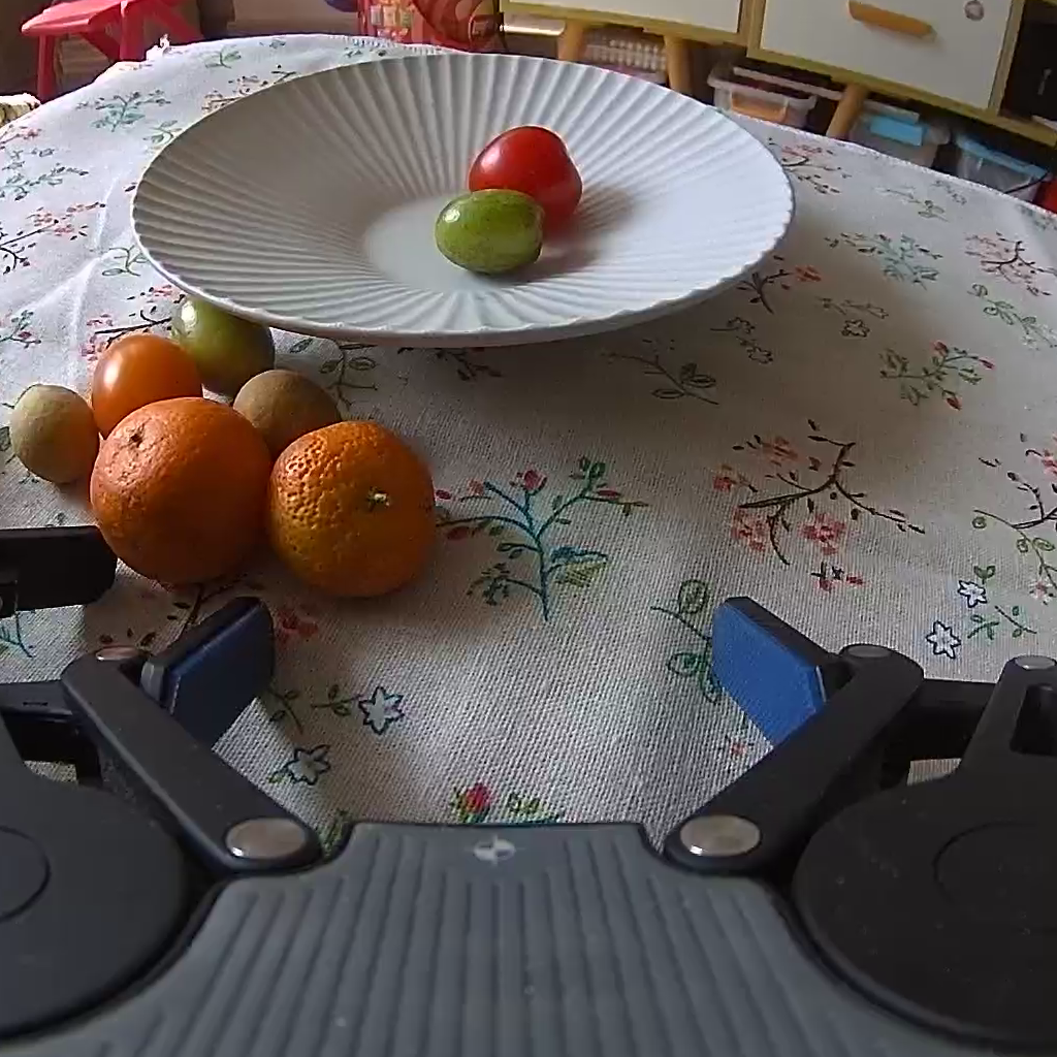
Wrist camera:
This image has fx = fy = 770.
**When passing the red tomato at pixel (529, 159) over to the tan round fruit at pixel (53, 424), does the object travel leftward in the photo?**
Yes

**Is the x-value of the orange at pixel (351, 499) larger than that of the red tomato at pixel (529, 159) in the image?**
No

